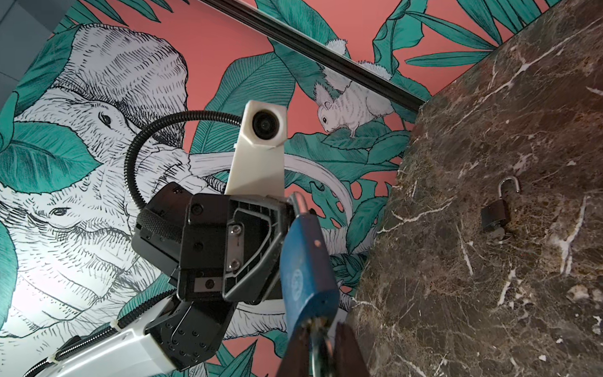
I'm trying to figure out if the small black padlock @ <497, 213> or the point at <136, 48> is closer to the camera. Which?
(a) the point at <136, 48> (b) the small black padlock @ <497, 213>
b
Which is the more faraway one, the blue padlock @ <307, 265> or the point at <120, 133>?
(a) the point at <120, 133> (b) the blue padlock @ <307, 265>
a
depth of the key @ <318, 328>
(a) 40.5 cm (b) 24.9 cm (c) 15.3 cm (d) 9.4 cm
d
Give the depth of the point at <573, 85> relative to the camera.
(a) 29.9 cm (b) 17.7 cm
a
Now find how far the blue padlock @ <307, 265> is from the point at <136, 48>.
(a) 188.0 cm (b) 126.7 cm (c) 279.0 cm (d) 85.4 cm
d
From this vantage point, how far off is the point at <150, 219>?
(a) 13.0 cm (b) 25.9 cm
b
